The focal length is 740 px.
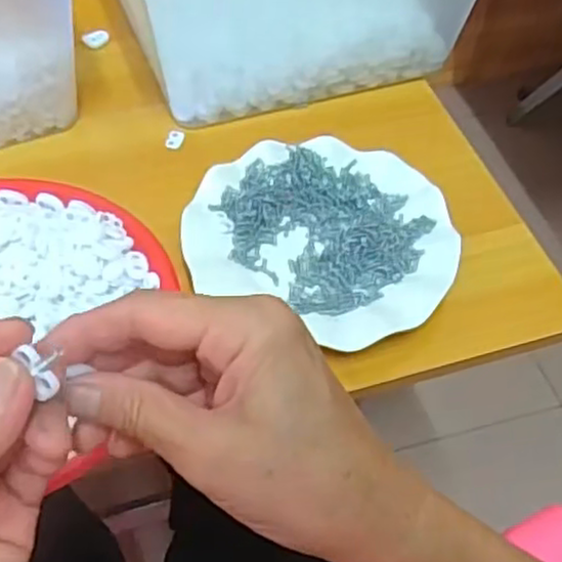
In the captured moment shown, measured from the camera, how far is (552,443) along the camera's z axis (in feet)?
3.224

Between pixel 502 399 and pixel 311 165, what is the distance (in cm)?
63.7

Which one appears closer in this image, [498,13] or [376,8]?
[376,8]

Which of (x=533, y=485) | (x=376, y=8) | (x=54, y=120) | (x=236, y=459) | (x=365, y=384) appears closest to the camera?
(x=236, y=459)

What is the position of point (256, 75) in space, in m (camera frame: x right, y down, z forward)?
(-0.020, -0.164, 0.599)

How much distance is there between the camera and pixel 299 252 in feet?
1.682

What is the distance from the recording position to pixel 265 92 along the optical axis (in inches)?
23.35

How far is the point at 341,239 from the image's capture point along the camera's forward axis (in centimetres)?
51.1

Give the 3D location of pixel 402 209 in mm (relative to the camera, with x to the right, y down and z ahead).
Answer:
(86, -50, 523)

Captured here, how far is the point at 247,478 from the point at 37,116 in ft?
1.363

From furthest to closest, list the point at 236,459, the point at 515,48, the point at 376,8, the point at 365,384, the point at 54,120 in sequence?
the point at 515,48 > the point at 376,8 > the point at 54,120 > the point at 365,384 > the point at 236,459

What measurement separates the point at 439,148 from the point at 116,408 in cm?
41.2

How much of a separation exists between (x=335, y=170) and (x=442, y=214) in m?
0.085

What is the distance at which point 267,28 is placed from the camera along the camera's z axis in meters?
0.631

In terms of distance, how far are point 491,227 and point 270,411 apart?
0.345 m

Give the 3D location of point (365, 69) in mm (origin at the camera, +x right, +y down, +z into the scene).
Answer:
(69, -171, 606)

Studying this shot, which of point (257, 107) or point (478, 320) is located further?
point (257, 107)

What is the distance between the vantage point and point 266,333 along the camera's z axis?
0.236 m

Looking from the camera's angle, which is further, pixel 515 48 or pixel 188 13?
pixel 515 48

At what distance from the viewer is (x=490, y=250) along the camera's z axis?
517 mm

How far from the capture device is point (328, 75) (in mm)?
598

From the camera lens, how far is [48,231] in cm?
47.5

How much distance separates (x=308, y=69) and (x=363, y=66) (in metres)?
0.045
